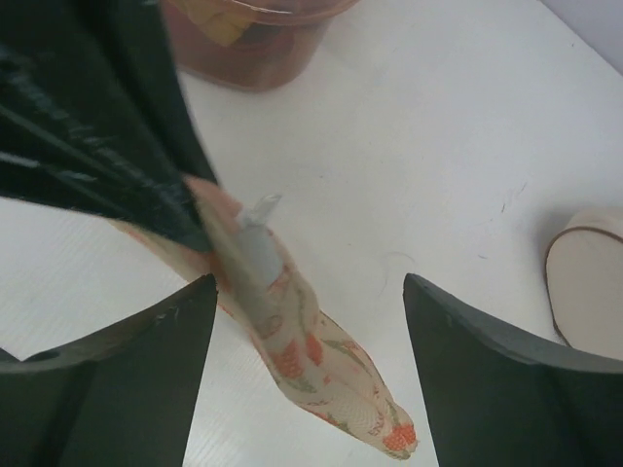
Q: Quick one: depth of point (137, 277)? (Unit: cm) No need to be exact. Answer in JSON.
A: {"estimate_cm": 35}
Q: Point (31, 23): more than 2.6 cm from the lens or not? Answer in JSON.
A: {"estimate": true}
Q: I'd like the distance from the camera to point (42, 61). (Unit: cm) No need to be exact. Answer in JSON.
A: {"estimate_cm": 7}
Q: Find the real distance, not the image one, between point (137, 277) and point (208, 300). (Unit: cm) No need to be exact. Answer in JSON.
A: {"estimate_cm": 24}
